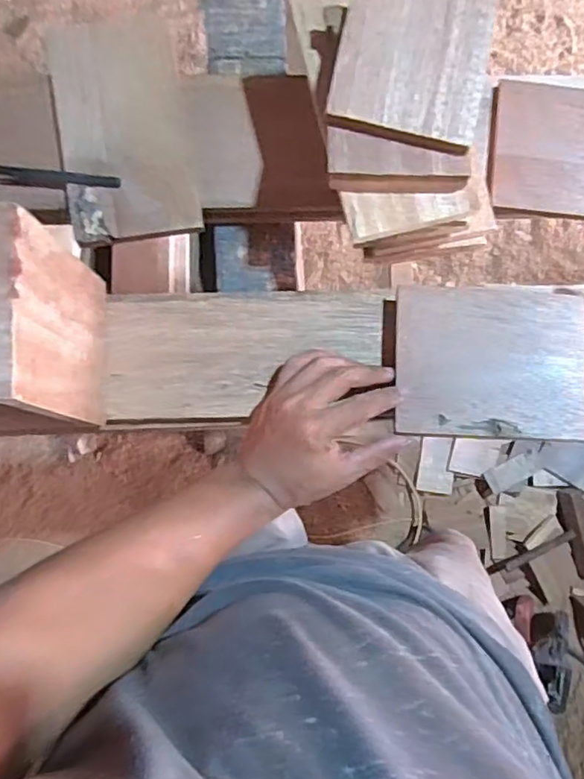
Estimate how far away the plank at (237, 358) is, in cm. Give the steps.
Edge pixels: (107, 362), (381, 355)
Physical span ≈ 24.8 cm
Apparent span = √((381 - 107)² + (362 - 355)²) = 274 px
Focal length ≈ 590 px
Depth = focal length · physical span / apparent span = 590 · 24.8 / 274 = 53.4 cm
